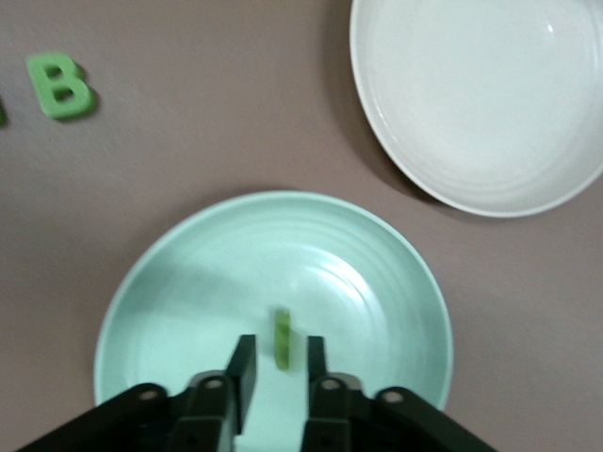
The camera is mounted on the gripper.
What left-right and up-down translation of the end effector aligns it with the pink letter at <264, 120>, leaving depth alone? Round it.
Pink letter not visible.
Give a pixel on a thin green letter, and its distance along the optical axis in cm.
<281, 337>, 21 cm
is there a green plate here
Yes.
